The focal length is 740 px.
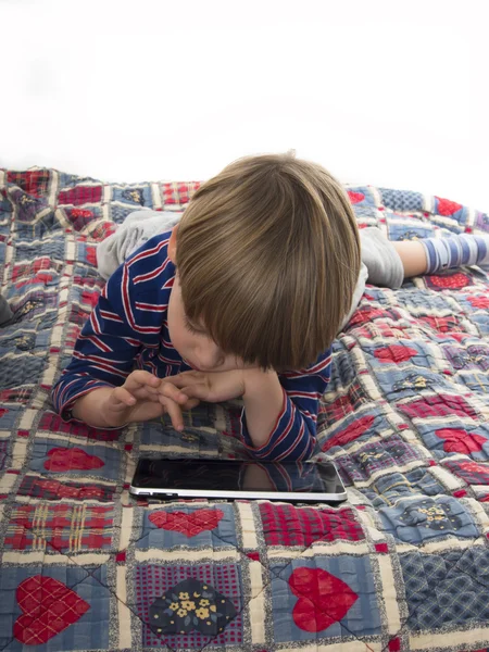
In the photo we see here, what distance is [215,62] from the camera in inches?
93.9

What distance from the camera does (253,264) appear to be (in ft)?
2.52

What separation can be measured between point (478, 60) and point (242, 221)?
81.3 inches

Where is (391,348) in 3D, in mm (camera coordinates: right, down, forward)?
(245, 37, 1225)

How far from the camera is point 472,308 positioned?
144 cm

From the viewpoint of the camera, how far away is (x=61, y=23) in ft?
7.62

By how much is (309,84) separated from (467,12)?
1.99 feet

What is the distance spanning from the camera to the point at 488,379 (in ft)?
3.92

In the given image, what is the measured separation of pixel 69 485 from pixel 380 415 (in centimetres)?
46

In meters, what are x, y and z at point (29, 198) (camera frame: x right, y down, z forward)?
(-0.46, -0.27, 1.57)

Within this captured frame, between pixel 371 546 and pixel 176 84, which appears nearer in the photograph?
pixel 371 546

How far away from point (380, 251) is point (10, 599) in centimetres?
103

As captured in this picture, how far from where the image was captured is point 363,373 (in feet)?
3.85

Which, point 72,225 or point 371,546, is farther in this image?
point 72,225

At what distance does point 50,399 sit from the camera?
1045 mm

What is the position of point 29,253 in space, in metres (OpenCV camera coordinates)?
(-0.43, -0.14, 1.46)

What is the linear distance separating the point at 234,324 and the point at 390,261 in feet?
2.57

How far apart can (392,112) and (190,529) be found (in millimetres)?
2028

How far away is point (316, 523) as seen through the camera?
805 millimetres

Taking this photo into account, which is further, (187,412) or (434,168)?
(434,168)

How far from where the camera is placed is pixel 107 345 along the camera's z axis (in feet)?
3.50

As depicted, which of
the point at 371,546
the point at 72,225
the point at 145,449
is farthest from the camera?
the point at 72,225

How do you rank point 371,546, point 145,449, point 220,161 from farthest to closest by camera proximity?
point 220,161
point 145,449
point 371,546
